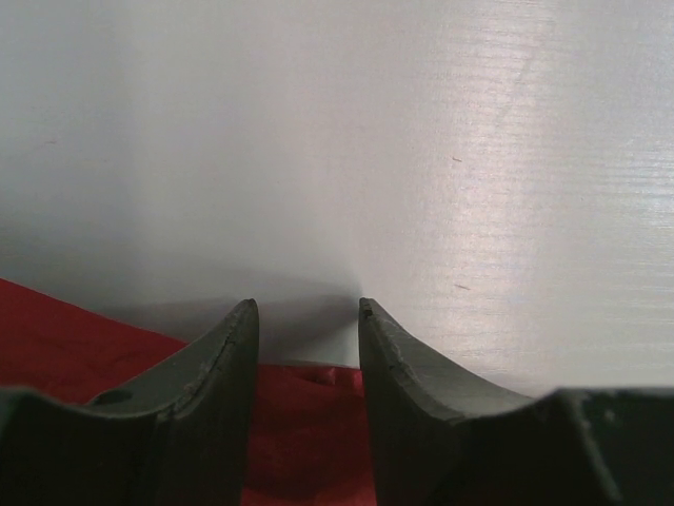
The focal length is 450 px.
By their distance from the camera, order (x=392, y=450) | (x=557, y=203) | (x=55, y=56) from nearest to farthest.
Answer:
(x=392, y=450) < (x=55, y=56) < (x=557, y=203)

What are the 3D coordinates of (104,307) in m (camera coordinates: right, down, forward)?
(-0.077, 0.018, 0.144)

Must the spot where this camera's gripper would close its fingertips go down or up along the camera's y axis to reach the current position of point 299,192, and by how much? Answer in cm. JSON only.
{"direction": "up", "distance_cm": 3.7}

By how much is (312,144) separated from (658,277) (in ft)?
0.419

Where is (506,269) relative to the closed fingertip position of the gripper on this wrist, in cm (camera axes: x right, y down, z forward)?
(6.6, -1.3, 0.6)

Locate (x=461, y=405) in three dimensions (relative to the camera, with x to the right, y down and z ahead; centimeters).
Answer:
(1.8, 2.2, 6.7)

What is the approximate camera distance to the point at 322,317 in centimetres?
15.3

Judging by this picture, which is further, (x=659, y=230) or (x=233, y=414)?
(x=659, y=230)

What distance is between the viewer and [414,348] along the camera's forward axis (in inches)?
4.04

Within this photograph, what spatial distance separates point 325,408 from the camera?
0.151m

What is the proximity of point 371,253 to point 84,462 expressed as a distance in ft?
0.375

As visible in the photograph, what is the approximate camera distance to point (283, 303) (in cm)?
15.0

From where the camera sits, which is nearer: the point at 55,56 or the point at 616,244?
the point at 55,56

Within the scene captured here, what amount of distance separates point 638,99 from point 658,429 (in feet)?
0.474

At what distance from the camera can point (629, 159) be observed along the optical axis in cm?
14.9

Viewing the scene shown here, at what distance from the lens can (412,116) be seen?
0.139m

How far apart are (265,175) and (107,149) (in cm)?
4.8

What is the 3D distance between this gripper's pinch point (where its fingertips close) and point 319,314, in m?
0.006

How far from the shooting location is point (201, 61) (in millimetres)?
128

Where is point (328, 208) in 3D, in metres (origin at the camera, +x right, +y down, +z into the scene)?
(-0.003, -0.014, 0.143)

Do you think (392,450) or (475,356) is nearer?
(392,450)

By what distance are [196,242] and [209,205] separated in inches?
0.51

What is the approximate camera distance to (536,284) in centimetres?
15.7

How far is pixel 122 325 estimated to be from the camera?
140mm

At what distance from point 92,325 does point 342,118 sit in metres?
0.100

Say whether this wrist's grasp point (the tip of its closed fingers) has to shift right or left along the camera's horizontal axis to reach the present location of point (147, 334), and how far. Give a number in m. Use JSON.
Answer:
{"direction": "left", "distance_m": 0.051}

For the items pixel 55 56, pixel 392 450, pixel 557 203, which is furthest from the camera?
pixel 557 203
